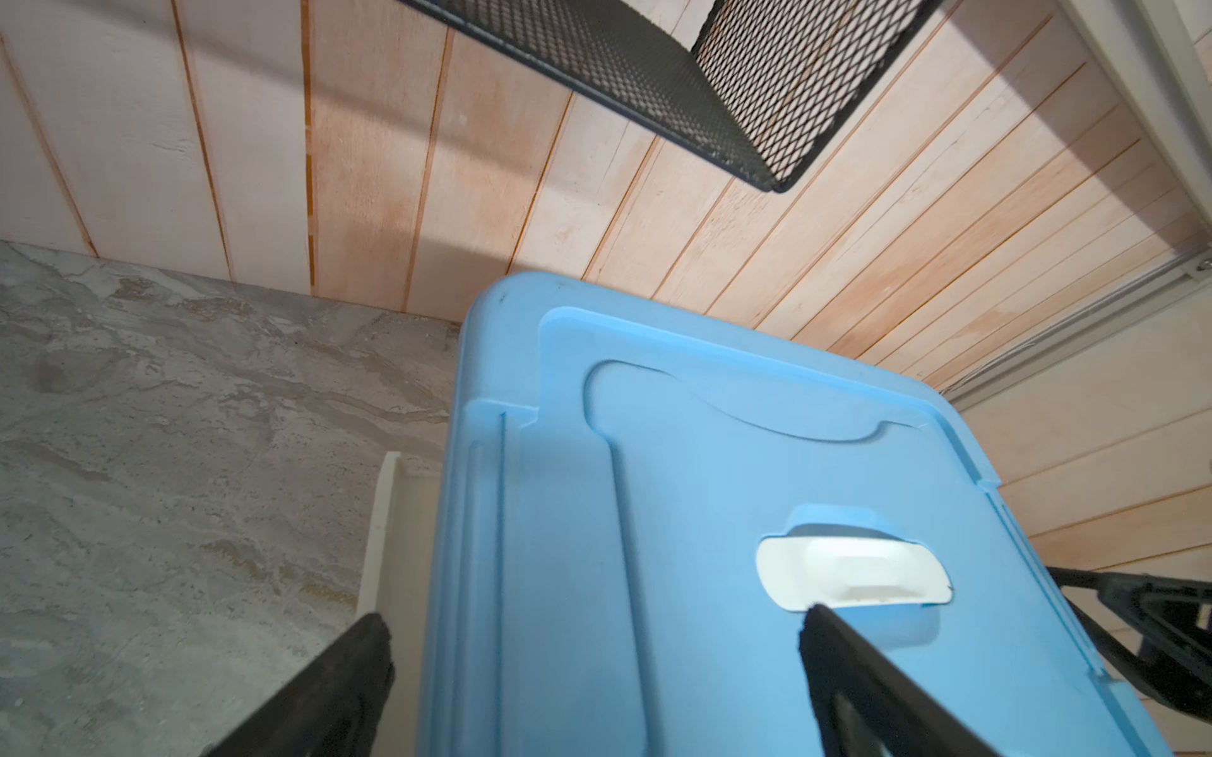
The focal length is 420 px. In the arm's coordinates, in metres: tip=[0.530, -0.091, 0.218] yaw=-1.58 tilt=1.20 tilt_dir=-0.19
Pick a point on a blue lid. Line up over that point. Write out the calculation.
Blue lid: at (650, 432)
Going straight down, the gripper lands at: (549, 657)
Offset right in the picture ~ 0.037 m
Offset up in the picture ~ 0.074 m
Picture right, in the arm's axes = (cos(yaw), sin(yaw)) = (cos(-1.58), sin(-1.58)) = (-0.009, -1.000)
Picture up, in the arm's axes = (-sin(yaw), cos(yaw)) = (1.000, -0.009)
Move = offset right * picture right + offset up * picture up = 0.037 * (-0.009, -1.000) + 0.074 * (1.000, -0.009) = (0.074, -0.038) m
Goal = tip + move = (0.530, -0.091) + (0.074, -0.038) = (0.604, -0.129) m
Length of the move = sqrt(0.074**2 + (-0.038)**2) = 0.083 m
Lined up before the move (within 0.02 m)? 0.083 >= 0.02, so no
